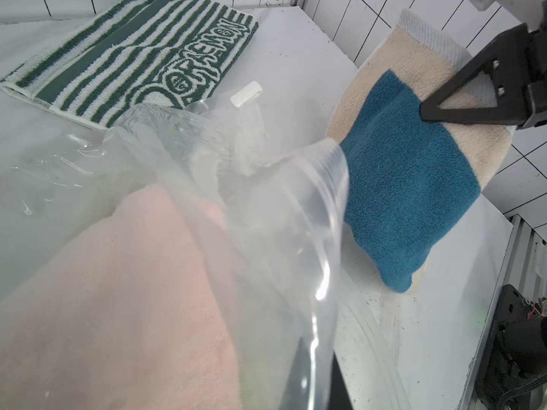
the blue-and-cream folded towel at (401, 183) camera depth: 242mm.
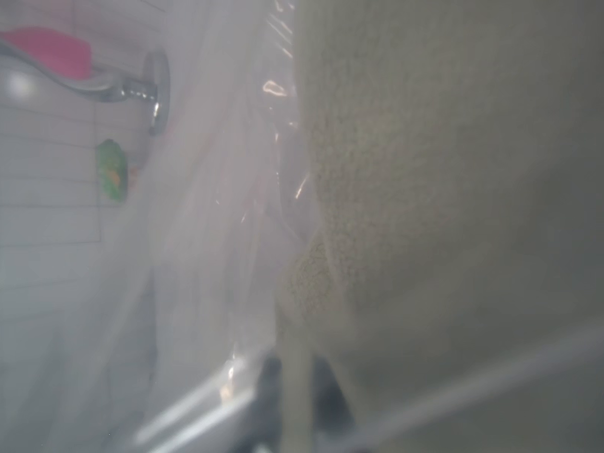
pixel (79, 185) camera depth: 597mm.
